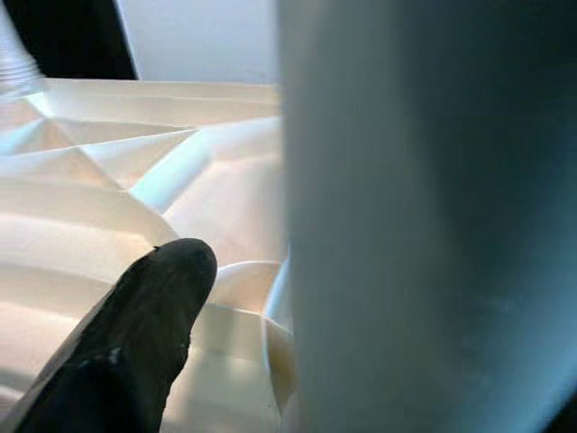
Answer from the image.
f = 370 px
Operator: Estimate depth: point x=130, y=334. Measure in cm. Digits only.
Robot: 6.1
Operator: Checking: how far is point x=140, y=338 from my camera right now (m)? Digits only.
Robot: 0.062
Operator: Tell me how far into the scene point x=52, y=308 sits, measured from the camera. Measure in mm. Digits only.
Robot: 146
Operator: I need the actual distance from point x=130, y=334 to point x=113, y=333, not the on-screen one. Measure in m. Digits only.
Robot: 0.003
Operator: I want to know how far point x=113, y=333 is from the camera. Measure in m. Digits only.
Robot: 0.061
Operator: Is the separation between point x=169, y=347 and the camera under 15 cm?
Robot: Yes
